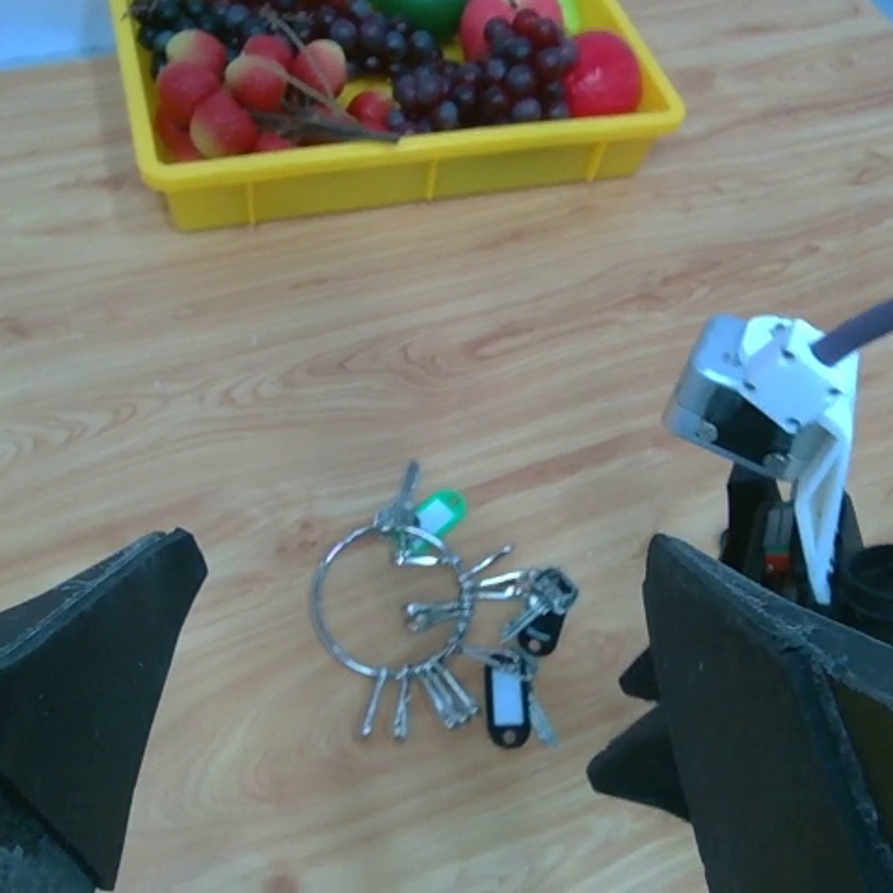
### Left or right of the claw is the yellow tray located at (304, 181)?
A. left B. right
A

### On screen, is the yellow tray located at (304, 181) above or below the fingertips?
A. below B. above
B

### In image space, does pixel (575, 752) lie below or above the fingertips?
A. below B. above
A

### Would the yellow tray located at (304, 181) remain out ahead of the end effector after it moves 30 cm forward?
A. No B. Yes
B

